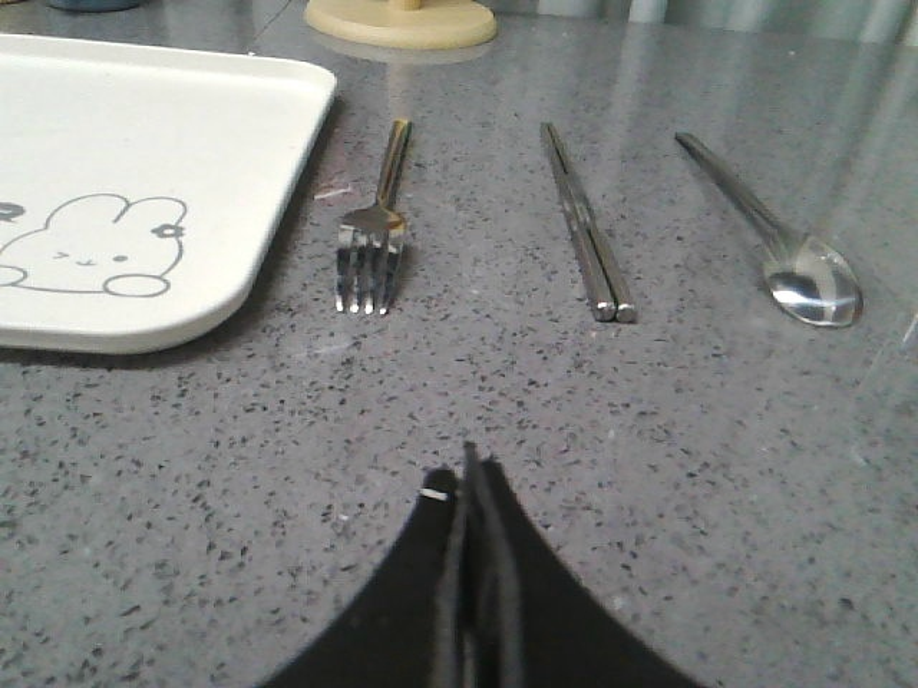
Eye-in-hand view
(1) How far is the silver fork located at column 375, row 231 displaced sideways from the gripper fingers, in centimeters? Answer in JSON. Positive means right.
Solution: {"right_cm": -3.3}
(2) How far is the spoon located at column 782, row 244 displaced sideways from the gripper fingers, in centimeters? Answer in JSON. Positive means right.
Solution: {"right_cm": 13.2}
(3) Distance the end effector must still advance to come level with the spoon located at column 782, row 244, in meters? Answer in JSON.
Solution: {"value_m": 0.193}
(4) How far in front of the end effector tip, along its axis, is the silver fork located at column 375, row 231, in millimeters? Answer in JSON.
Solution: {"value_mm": 152}
